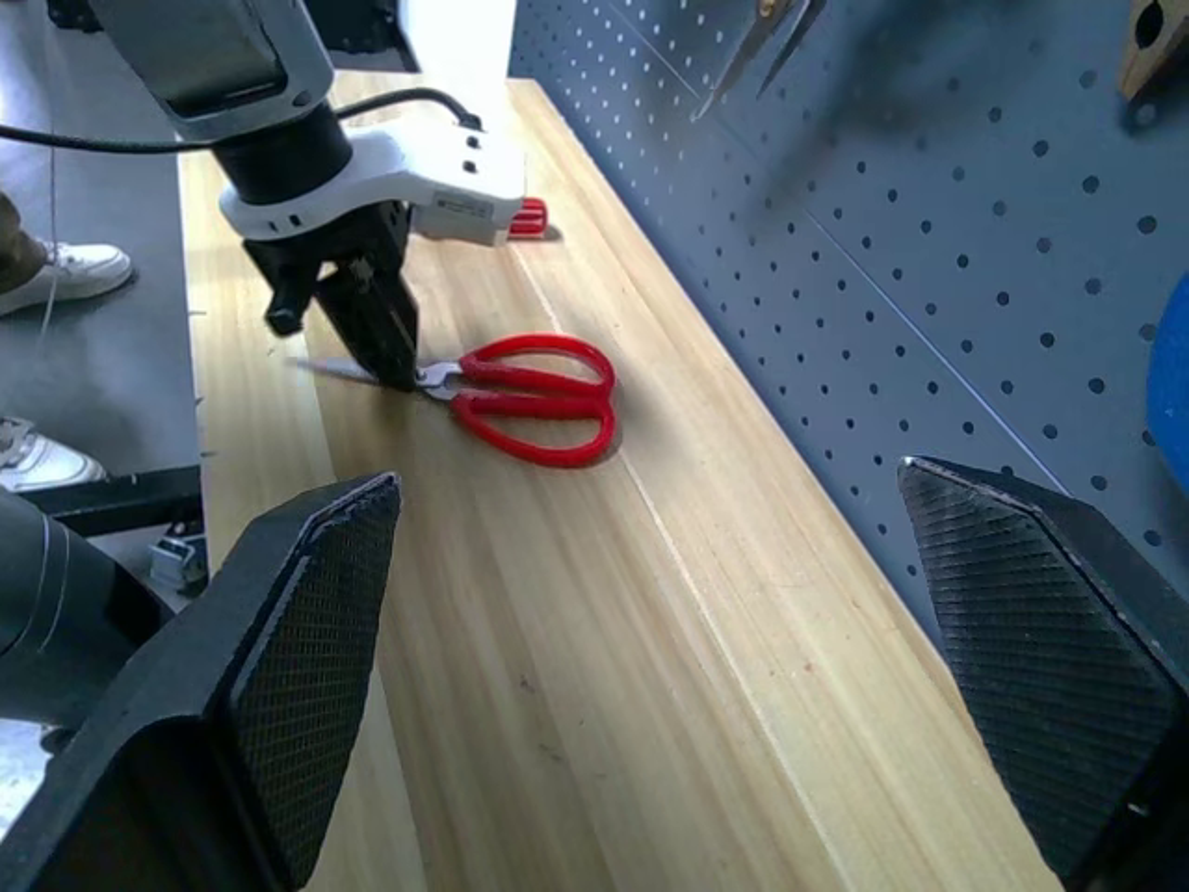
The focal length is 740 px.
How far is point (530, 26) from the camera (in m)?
0.658
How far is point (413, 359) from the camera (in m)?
0.363
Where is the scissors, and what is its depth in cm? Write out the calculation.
Position in the image: (506, 391)
Edges: (439, 400), (610, 400)
Apparent size = 610 - 439 = 171 px
Actual size ~ 9.0 cm
Depth = focal length * actual size / apparent size = 740 * 9.0 / 171 = 38.9 cm
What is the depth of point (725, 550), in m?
0.347
